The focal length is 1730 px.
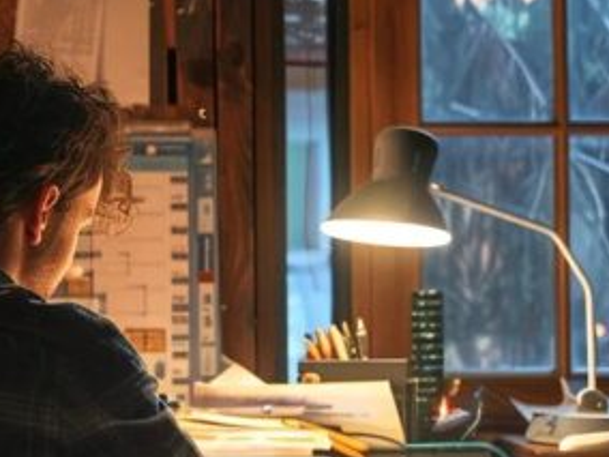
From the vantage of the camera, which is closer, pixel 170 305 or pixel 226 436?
pixel 226 436

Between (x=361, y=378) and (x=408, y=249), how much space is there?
1.61 feet

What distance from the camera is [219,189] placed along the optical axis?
10.0 ft

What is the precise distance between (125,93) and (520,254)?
0.82m

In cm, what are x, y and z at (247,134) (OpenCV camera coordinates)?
(-10, -17, 306)

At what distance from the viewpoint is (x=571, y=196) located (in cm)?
329

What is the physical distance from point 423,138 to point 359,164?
51cm

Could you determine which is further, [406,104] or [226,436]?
[406,104]

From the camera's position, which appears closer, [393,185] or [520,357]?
[393,185]

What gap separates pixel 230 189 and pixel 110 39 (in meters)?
0.34

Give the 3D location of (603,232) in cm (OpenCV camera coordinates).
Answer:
(54, 1, 331)

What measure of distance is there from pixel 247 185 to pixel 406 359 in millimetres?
409

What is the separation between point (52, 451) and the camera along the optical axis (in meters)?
1.56

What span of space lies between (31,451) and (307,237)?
2.02m

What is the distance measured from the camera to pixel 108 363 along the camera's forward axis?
158 centimetres

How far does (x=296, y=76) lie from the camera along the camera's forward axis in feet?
10.8

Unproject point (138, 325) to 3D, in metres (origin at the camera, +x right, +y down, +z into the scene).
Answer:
(-0.29, 0.17, 2.99)

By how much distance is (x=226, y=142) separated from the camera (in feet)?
10.0

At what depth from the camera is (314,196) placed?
346 cm

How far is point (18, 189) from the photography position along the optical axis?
1.72 metres

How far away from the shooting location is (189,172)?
3030mm
